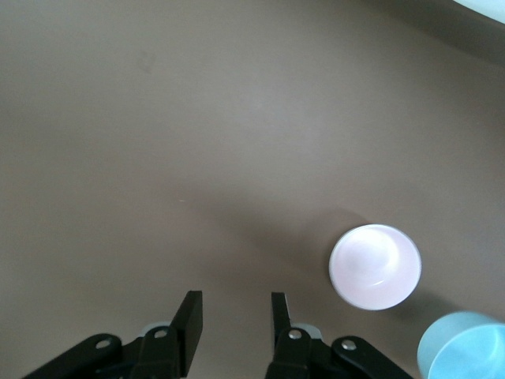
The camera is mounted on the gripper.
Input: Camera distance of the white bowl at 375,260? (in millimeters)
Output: 454
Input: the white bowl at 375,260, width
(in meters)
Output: 0.125
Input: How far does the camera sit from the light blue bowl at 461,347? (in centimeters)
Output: 41.4
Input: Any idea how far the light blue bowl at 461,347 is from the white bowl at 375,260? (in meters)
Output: 0.155
